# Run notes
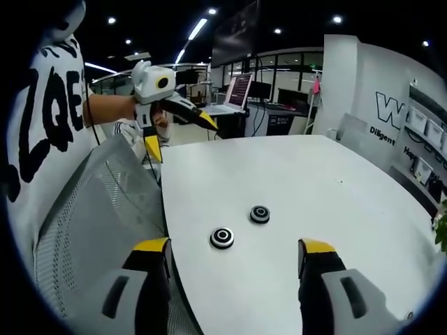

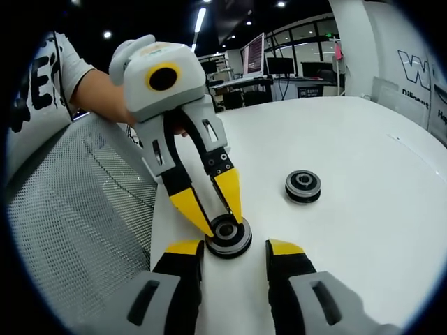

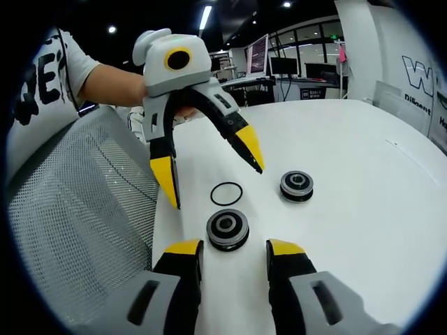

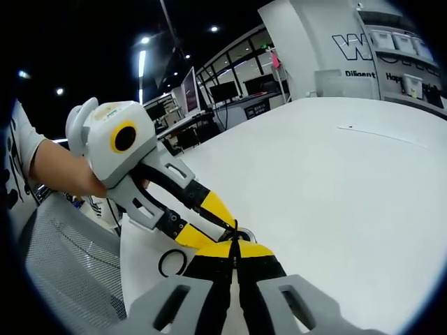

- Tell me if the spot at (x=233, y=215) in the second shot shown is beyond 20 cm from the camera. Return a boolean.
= false
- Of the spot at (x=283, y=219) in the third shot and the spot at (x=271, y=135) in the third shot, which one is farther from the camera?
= spot at (x=271, y=135) in the third shot
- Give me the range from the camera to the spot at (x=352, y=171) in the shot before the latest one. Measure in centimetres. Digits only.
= 17.9
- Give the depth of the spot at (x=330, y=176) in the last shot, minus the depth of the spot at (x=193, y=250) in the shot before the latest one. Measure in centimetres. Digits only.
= 9.5
